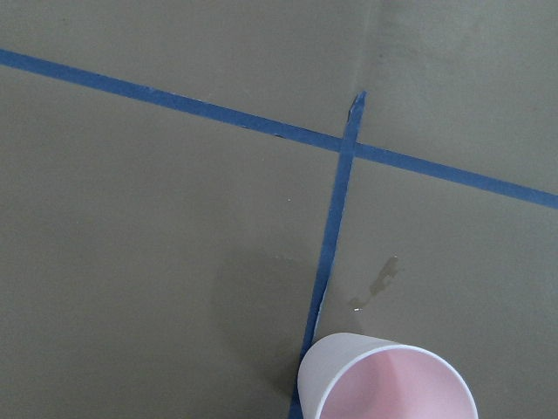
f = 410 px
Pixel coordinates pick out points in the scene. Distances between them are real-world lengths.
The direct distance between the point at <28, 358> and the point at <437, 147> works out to 28.9 centimetres.
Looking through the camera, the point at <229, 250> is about 25.4 centimetres away.
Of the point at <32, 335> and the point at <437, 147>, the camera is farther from the point at <437, 147>.
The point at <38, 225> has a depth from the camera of 23.8 centimetres.
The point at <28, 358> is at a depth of 23.0 centimetres.
